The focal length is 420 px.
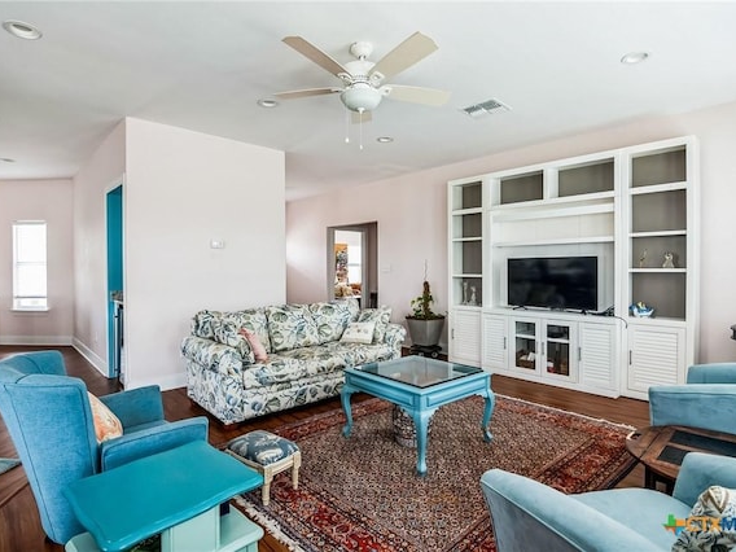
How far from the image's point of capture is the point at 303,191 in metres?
8.07

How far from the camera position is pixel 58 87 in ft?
11.2

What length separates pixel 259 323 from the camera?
427cm

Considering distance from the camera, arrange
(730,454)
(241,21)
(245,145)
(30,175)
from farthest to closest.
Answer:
(30,175)
(245,145)
(241,21)
(730,454)

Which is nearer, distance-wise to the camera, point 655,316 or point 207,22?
point 207,22

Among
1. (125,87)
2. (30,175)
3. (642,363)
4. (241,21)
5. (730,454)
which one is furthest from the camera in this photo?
(30,175)

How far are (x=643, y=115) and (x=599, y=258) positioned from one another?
146 cm

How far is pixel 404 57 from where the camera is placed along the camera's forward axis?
97.1 inches

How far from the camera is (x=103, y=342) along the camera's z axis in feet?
17.3

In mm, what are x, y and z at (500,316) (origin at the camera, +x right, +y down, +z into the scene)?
(1603, 493, 5127)

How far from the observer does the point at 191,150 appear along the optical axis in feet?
15.1

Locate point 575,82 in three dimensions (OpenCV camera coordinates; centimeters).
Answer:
(168, -157, 345)

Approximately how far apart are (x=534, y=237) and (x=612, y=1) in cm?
302

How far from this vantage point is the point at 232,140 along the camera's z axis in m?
4.94

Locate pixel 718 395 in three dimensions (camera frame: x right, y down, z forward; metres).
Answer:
(1.86, 0.64, 2.28)

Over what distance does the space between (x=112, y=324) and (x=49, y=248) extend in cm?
344

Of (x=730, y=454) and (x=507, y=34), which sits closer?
(x=730, y=454)

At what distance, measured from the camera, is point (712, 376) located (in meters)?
2.72

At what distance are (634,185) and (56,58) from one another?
5257 mm

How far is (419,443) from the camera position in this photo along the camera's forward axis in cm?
262

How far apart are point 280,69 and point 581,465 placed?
136 inches

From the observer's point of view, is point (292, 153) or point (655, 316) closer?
point (655, 316)

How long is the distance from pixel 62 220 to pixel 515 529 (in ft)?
27.6
